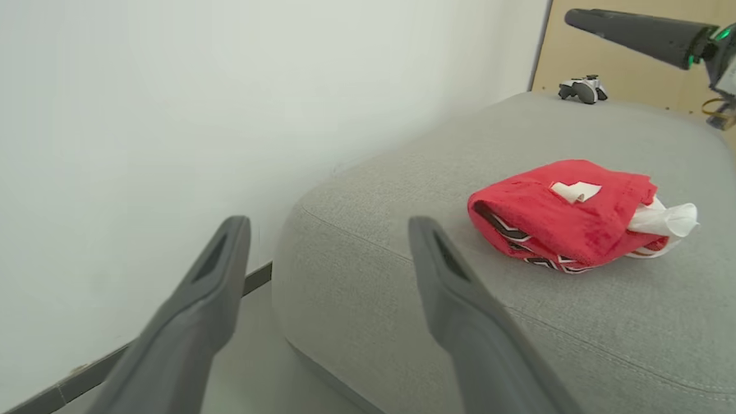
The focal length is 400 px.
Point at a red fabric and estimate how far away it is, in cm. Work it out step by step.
Pixel: (569, 236)
Edge pixels: (488, 239), (655, 192)
Size in pixels = √((655 - 488)² + (239 - 192)²) = 173 px
Physical size ≈ 17.2 cm
Distance = focal length · physical size / size in pixels = 400 · 17.2 / 173 = 39.8 cm
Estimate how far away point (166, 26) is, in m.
0.592
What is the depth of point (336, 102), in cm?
92.8
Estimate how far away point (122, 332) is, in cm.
70.2
